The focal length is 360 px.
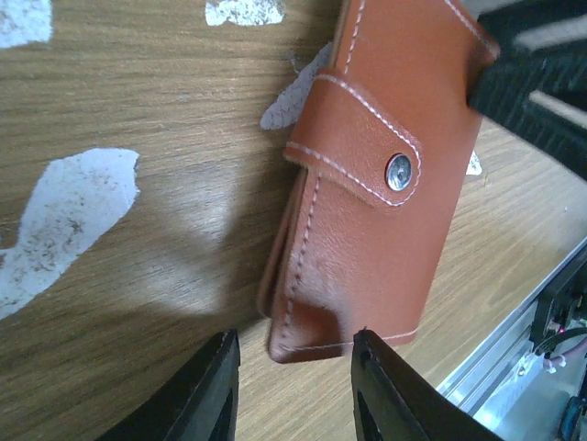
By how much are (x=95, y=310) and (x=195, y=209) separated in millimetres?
29

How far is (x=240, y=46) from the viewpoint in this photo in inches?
3.06

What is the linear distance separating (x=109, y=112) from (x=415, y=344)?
0.541 feet

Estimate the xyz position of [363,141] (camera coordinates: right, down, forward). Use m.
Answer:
(0.017, -0.019, 0.085)

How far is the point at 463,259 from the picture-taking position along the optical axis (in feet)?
0.606

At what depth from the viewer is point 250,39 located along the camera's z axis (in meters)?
0.079

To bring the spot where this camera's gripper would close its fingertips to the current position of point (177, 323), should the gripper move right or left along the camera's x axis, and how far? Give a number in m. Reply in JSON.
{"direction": "left", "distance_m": 0.028}

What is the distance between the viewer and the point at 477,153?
0.537ft

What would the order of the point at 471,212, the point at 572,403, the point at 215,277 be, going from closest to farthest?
the point at 215,277 → the point at 471,212 → the point at 572,403

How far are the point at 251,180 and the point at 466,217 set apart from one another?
12.7 cm

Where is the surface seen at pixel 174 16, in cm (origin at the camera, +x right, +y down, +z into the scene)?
(-2.2, -3.9, 6.8)

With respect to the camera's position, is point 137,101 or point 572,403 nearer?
point 137,101

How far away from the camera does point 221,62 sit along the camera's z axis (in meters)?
0.076

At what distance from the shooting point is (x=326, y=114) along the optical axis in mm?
78

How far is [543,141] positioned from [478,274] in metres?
0.111

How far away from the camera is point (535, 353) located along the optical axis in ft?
1.104

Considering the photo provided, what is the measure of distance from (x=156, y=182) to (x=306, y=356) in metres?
0.057

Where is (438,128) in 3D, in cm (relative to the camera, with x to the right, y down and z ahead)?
(4.4, -2.9, 10.8)

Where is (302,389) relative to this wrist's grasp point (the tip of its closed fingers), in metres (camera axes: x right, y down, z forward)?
(0.003, 0.023, 0.030)

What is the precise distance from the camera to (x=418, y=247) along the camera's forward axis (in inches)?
4.57

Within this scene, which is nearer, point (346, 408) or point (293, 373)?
point (293, 373)

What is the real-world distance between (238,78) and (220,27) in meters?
0.011

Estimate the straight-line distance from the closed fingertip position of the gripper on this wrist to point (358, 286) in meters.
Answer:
0.025

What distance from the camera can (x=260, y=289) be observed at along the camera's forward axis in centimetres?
9.7

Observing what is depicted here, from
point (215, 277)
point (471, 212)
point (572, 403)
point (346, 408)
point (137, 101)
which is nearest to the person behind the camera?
point (137, 101)

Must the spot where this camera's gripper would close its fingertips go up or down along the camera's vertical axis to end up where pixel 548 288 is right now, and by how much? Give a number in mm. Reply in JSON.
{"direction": "down", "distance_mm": 23}

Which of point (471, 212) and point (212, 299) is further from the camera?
point (471, 212)
